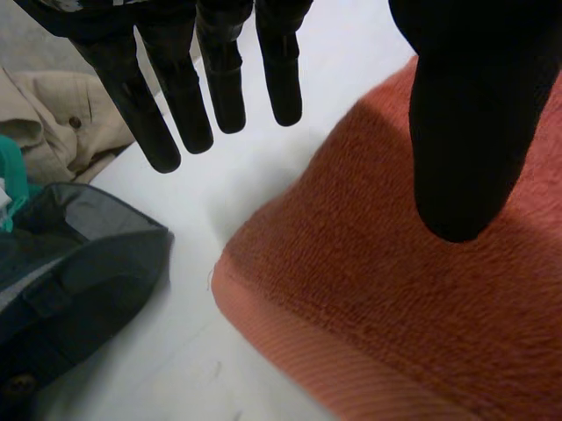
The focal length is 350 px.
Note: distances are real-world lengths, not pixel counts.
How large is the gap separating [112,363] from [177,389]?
0.062m

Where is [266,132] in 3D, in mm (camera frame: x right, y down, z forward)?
(-12, -65, 273)

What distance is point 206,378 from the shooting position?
0.155 meters

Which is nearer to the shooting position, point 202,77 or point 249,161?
point 249,161

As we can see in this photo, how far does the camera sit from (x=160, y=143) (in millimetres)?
131

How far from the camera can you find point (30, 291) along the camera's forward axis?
0.149m

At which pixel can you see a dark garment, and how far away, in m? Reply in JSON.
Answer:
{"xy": [71, 290], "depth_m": 0.160}

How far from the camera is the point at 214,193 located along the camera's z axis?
256mm

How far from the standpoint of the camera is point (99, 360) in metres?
0.206

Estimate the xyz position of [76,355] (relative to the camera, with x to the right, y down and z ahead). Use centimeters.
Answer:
(-12.1, 8.4, 20.1)

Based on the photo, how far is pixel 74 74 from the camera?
453 mm

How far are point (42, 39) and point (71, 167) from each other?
0.782 ft

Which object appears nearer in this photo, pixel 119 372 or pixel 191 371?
pixel 191 371

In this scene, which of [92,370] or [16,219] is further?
[16,219]

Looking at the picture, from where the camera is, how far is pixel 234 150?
28.3 centimetres

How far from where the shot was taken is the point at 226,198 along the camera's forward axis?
24.3cm

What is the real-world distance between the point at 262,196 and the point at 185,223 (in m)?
0.068

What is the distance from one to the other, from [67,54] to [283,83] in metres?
0.545
